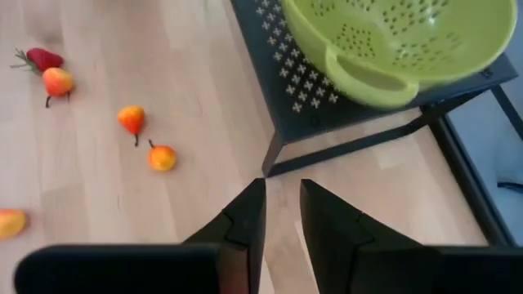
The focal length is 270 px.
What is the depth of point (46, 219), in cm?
30.5
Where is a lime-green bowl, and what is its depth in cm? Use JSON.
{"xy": [400, 41], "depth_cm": 22.2}
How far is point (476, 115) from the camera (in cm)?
138.9
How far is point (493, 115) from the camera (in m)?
1.399
